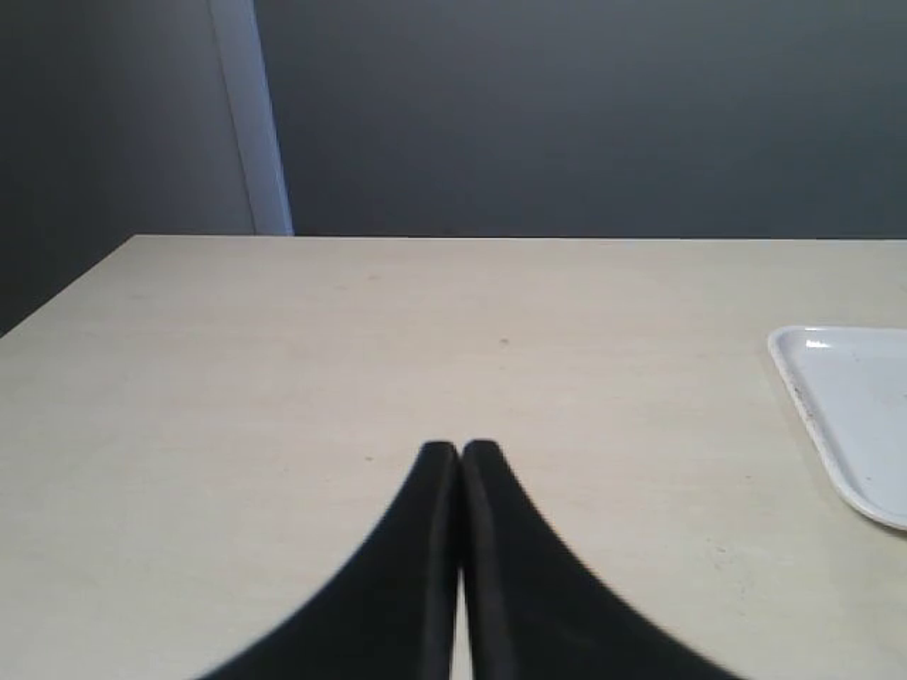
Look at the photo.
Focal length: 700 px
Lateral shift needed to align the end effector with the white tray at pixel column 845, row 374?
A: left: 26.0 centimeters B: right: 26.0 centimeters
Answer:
B
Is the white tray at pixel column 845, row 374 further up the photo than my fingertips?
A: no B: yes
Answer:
B
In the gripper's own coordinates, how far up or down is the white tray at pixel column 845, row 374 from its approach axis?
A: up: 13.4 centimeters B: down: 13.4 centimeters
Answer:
B
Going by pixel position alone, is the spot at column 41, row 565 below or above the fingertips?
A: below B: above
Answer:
A
